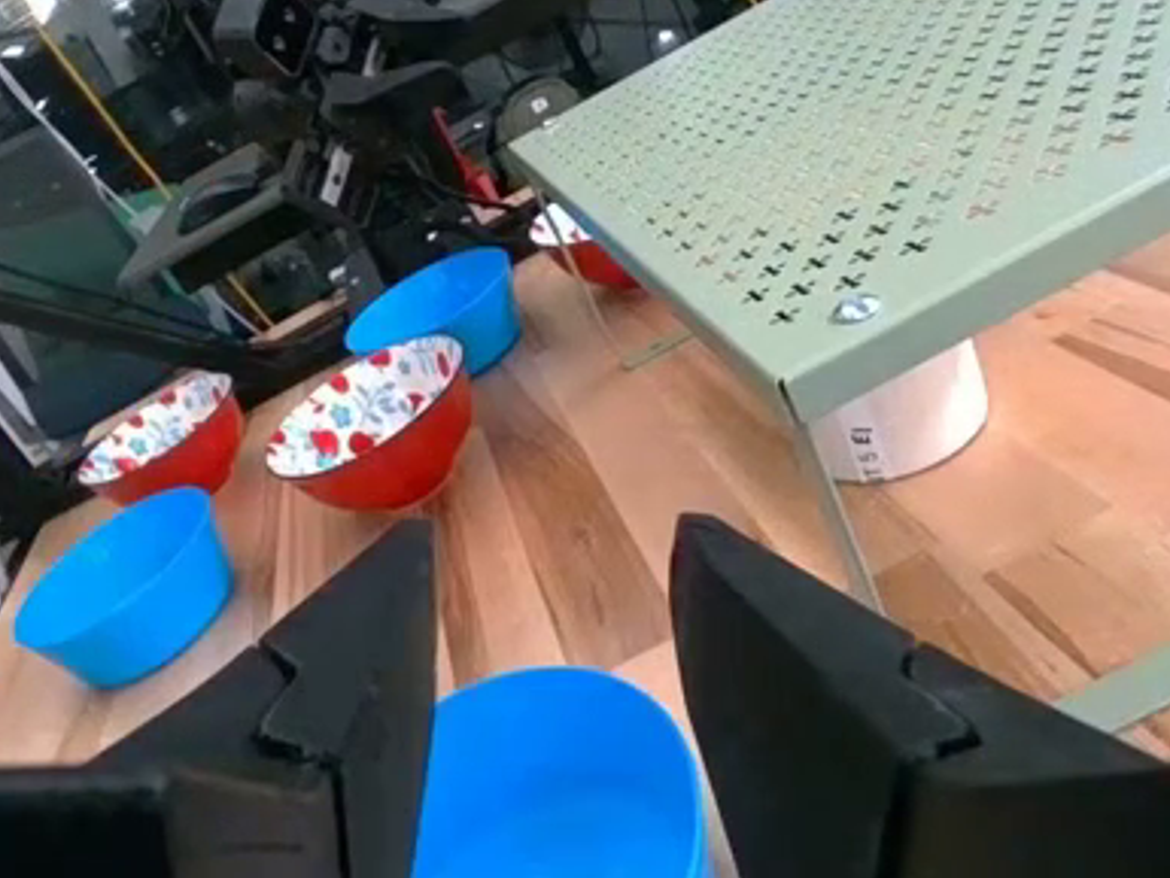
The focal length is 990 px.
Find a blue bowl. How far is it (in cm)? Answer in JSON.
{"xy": [132, 609], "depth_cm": 48.2}
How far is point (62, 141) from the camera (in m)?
2.537
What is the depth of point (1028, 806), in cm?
4.8
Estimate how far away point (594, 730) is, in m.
0.285
